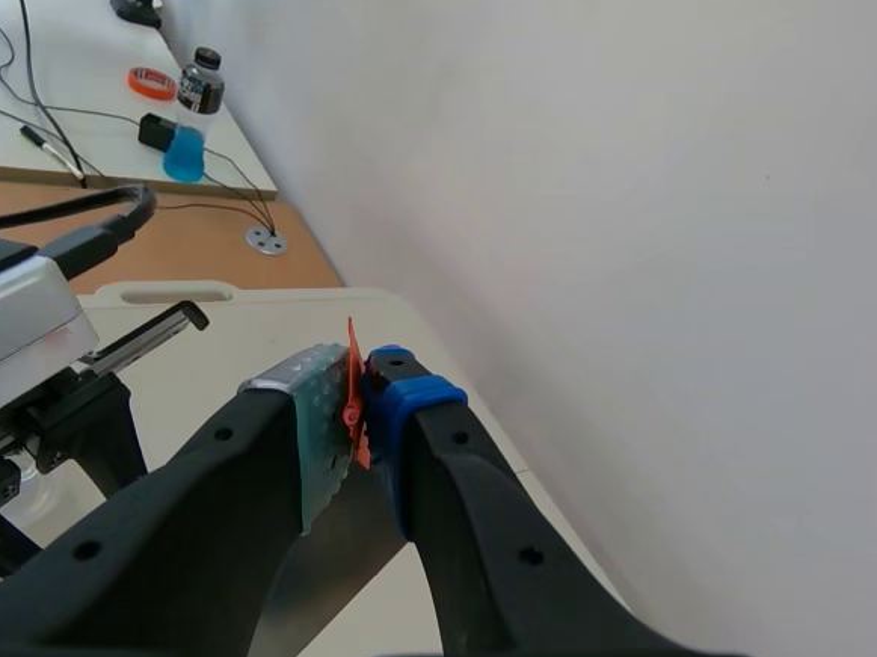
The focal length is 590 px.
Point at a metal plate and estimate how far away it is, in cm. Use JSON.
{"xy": [267, 243], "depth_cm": 102.2}
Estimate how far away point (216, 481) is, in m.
0.08
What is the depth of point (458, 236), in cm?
82.9
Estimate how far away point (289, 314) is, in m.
0.59
